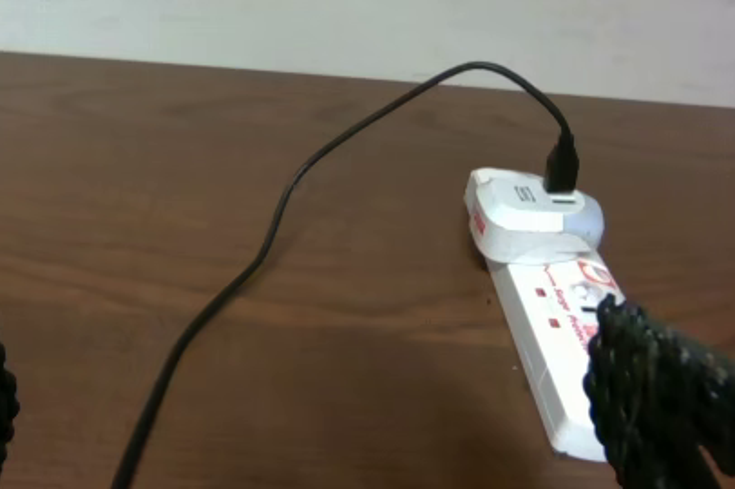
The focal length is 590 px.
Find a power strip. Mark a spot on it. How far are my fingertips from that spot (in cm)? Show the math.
Where the fingertips would meet: at (286, 376), depth ≈ 9.5 cm
Power strip: at (536, 229), depth ≈ 32.3 cm
Ahead = object depth − fingertip depth = 32.3 − 9.5 = 22.8 cm
Right of the fingertips ≈ 13.7 cm
Down from the fingertips ≈ 0.3 cm
Total distance = √(ahead² + right² + down²) = √(22.8² + 13.7² + 0.3²) = 26.6 cm
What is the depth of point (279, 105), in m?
0.550
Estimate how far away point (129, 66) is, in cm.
61.5
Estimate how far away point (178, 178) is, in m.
0.441
